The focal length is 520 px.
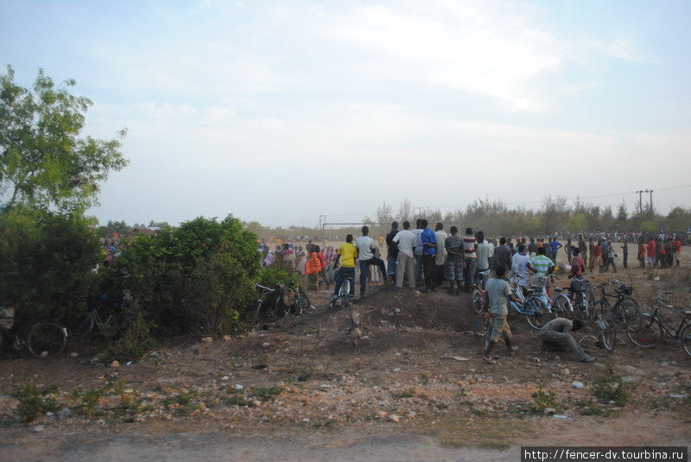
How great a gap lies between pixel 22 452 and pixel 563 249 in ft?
123

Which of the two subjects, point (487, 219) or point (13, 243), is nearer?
point (13, 243)

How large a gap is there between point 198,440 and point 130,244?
6.54m

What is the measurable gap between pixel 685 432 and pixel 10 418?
8.16 m

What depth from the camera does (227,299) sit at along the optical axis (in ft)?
35.6

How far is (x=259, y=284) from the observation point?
40.7 feet

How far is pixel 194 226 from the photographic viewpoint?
11648mm

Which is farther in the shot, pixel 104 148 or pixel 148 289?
pixel 104 148

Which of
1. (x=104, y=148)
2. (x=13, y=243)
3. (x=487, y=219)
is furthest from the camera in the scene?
(x=487, y=219)

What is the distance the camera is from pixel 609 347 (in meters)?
9.53

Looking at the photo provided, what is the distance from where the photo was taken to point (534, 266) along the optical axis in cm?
1203

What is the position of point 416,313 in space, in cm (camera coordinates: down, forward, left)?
(181, 1138, -155)

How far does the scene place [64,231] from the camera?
10281mm

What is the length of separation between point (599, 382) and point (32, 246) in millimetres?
10195

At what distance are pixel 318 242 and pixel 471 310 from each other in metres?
28.3

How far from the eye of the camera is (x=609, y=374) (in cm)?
838

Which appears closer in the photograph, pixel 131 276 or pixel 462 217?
pixel 131 276

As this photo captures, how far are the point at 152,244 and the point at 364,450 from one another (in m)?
7.44

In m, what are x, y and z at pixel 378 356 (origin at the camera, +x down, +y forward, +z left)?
(2.26, 9.41, -0.60)

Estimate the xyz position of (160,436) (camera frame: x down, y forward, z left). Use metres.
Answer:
(2.34, 5.94, 2.11)

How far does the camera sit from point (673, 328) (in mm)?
10047

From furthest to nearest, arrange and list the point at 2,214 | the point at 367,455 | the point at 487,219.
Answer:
1. the point at 487,219
2. the point at 2,214
3. the point at 367,455

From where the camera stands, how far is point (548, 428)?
6070 mm
